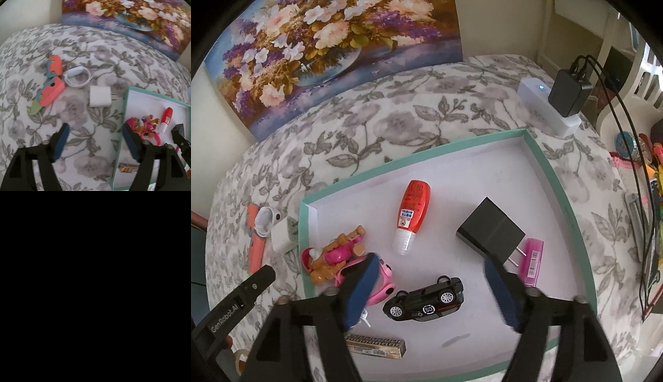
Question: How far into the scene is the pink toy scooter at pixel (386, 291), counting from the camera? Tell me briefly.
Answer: Around 144 millimetres.

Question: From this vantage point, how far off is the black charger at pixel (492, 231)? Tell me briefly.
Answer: About 147 millimetres.

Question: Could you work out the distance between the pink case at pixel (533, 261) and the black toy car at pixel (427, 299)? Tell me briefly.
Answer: Around 105 millimetres, point to point.

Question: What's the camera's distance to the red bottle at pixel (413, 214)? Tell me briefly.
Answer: 170 millimetres.

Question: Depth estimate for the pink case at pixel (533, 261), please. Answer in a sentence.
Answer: The camera is 148 millimetres from the pink case at pixel (533, 261).

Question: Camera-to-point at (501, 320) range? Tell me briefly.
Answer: Looks like 142 millimetres.

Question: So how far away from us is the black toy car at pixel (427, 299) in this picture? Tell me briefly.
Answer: 133 millimetres or so.

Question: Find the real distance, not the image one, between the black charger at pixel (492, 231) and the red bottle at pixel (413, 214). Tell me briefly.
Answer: ~74 millimetres

